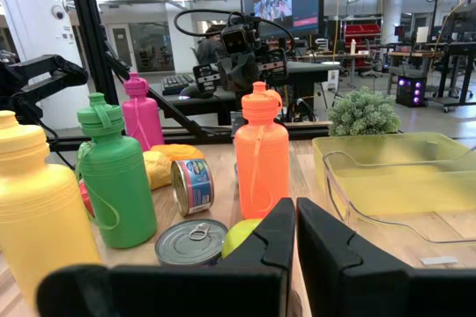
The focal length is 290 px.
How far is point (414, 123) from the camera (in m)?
3.652
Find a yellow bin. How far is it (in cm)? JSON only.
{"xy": [405, 173], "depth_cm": 39.7}
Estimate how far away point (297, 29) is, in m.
1.053
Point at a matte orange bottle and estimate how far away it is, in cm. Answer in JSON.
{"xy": [262, 136], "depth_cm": 34.2}
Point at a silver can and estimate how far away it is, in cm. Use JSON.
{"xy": [191, 175], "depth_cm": 41.1}
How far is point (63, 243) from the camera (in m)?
0.275
